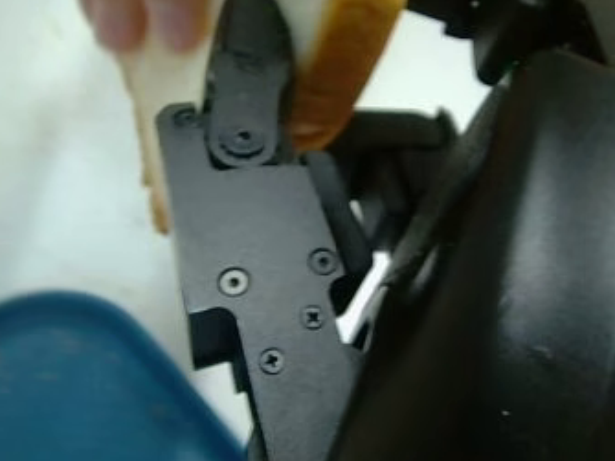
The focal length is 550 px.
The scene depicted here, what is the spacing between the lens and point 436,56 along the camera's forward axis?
12.73 inches

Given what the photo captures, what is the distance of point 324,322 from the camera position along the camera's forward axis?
0.069m

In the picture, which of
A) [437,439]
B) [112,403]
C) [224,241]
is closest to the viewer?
[437,439]

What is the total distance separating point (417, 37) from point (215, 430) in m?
0.243

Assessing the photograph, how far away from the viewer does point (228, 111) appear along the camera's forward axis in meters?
0.080

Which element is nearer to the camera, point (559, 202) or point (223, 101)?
point (559, 202)

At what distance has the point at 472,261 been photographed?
0.058m

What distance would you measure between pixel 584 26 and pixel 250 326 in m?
0.071

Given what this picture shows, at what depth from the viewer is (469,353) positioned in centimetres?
5.3

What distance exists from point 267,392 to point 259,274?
0.046ft

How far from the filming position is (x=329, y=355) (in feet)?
0.222

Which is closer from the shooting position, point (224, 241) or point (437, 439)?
point (437, 439)

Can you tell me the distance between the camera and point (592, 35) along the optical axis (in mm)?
83

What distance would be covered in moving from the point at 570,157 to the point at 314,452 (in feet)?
0.146

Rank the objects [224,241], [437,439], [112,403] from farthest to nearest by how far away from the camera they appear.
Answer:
[112,403] → [224,241] → [437,439]

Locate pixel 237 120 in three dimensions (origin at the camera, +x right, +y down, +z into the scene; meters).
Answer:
(-0.010, -0.016, 0.080)

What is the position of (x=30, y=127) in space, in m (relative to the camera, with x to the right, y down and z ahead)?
(-0.098, -0.037, 0.205)

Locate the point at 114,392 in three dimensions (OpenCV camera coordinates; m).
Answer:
(-0.059, 0.050, 0.185)

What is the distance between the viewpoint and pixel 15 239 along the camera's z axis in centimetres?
19.2

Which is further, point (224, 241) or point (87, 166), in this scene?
point (87, 166)

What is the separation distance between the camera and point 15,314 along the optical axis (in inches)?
7.09

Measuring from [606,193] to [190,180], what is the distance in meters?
0.052

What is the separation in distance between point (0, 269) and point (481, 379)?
0.177 m
